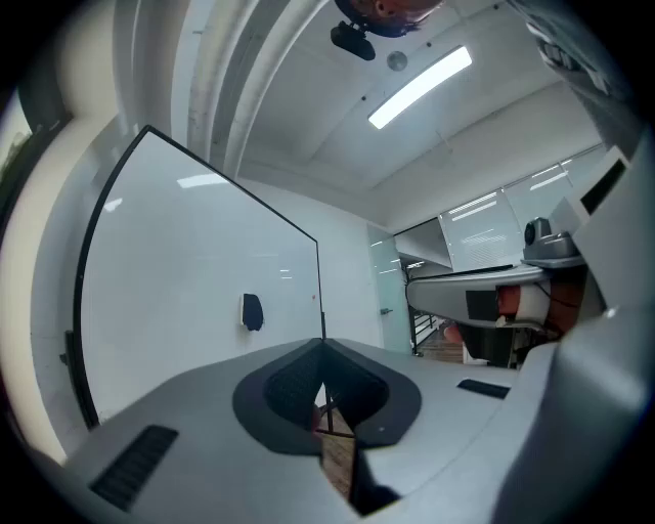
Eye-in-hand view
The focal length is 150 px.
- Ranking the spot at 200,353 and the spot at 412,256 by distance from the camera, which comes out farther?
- The spot at 412,256.
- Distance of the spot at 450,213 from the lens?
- 2.2 m.
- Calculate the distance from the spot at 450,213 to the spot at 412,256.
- 1.2 m.
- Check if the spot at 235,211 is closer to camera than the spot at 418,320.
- Yes.
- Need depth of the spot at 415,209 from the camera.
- 2.6 m.
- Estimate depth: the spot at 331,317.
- 1.5 m.
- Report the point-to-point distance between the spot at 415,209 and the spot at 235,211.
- 3.0 m.
